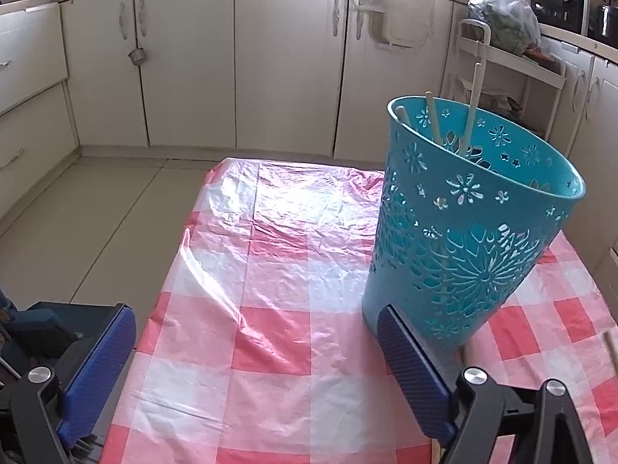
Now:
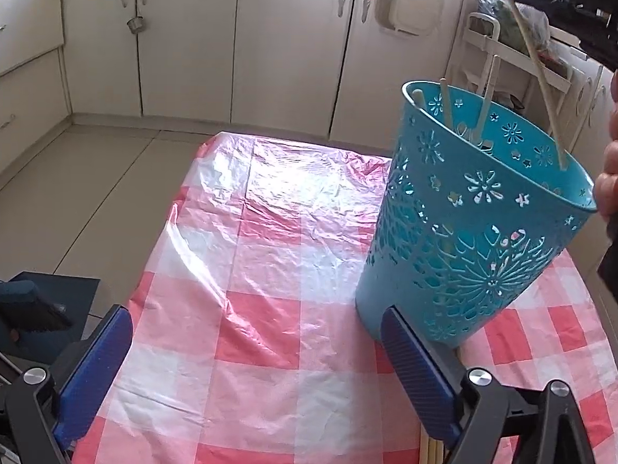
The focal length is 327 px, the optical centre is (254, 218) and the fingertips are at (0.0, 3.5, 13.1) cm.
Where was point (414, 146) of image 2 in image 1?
[400, 158]
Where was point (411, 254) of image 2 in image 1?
[407, 258]
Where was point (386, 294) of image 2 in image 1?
[388, 298]
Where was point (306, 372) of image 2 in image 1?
[318, 377]
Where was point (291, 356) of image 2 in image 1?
[303, 363]
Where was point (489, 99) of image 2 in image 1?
[474, 106]
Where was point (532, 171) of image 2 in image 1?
[521, 170]
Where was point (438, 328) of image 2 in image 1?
[440, 327]
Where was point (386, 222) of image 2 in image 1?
[383, 231]
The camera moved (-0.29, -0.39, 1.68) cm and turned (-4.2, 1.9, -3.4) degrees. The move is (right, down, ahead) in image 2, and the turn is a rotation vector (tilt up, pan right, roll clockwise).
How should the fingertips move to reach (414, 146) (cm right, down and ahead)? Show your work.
In image 1: (400, 158)
Lens distortion: too large to triangulate
Depth by eye ≈ 13.9 cm
Right of the camera ≈ 7.5 cm
Down from the camera ≈ -3.4 cm
Offset = (right, down, depth) - fingertips = (7.5, -3.4, 13.9) - (0.0, 3.5, 13.1) = (7.5, -6.9, 0.8) cm
Between the fingers? no
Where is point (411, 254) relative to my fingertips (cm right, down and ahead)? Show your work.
In image 1: (407, 258)
Lens distortion: noticeable, but triangulation still works here
Corrected for the turn = (407, 258) rotated by (4.2, -1.9, 3.4) degrees = (391, 242)
Disparity in x = 391 - 411 = -20 px
Pixels from centre = 391 - 254 = 137 px
Depth = (focal length * move right - pixels from centre * move ahead) / disparity = (327 * (-0.29) - 137 * 1.68) / (-20) = (-94.83 - 230.16) / (-20) = -324.99 / (-20) = 16.2 cm
Right of the camera ≈ 8.5 cm
Down from the camera ≈ 2.0 cm
Offset = (right, down, depth) - fingertips = (8.5, 2.0, 16.2) - (0.0, 3.5, 13.1) = (8.5, -1.5, 3.1) cm
Between the fingers? no
